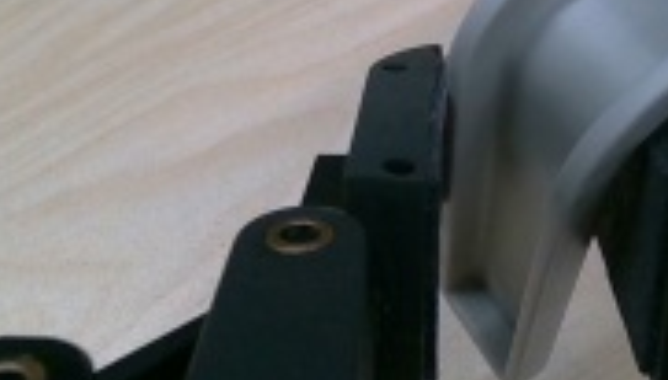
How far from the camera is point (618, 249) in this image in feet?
0.29

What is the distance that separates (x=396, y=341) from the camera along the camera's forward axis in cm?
8.6

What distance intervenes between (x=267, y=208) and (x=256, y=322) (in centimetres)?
10.9

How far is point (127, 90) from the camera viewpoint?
19.6 centimetres

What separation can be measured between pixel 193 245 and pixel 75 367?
10.6 cm

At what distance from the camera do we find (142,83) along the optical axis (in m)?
0.20

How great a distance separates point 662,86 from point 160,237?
127mm

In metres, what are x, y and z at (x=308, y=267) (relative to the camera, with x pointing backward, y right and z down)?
(-0.072, -0.002, 0.007)

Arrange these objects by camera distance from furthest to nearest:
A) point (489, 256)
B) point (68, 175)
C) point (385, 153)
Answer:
point (68, 175)
point (489, 256)
point (385, 153)

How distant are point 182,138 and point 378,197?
0.11 m

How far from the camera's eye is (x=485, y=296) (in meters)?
0.12

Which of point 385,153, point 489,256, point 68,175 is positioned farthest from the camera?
point 68,175

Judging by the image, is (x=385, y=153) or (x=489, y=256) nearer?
(x=385, y=153)

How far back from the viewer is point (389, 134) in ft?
0.28

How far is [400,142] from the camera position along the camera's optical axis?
0.08 metres

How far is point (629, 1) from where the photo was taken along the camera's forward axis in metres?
0.07

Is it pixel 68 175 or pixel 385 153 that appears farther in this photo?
pixel 68 175

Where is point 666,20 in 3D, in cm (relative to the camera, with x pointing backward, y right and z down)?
(-6.9, 3.1, -1.6)

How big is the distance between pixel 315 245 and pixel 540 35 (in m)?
0.03

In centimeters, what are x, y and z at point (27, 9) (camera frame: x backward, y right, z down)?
(-21.4, -7.6, -4.6)

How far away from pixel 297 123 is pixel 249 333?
4.79 inches

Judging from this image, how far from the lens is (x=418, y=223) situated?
8.0 centimetres
